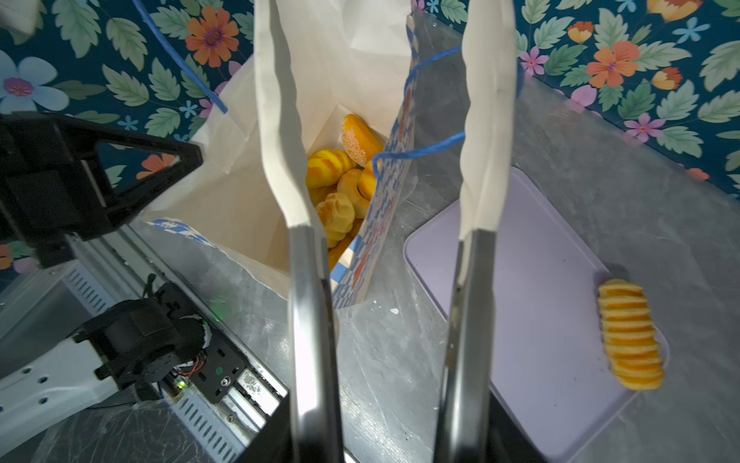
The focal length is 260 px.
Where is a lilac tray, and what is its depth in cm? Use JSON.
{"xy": [561, 392], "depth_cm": 39.7}
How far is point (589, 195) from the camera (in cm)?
48.0
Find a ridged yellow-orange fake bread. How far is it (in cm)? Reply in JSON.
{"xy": [330, 163], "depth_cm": 42.9}
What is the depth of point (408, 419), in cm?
39.6
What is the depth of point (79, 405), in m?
0.269
